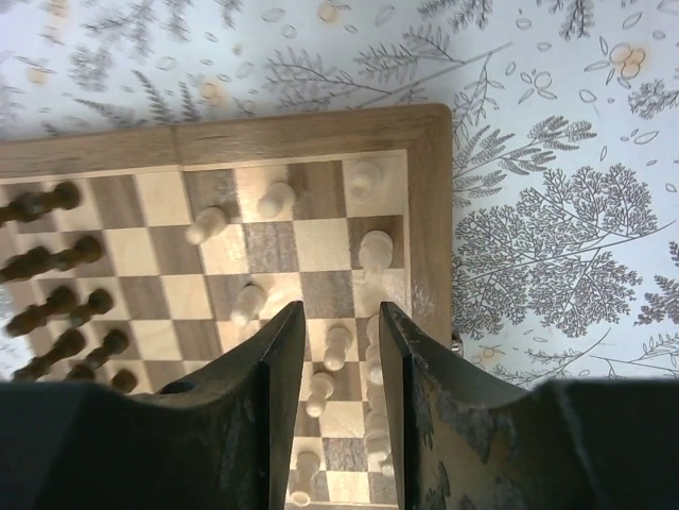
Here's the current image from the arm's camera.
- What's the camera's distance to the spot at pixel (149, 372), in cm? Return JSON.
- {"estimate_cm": 28.1}
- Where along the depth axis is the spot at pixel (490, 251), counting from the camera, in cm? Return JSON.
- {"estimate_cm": 24.7}
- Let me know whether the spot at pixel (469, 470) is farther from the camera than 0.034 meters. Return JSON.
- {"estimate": true}
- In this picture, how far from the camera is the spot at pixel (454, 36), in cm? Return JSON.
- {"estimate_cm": 20.9}
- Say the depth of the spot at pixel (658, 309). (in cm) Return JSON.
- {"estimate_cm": 24.7}
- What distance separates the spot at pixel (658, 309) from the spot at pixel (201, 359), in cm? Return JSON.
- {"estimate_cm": 28.6}
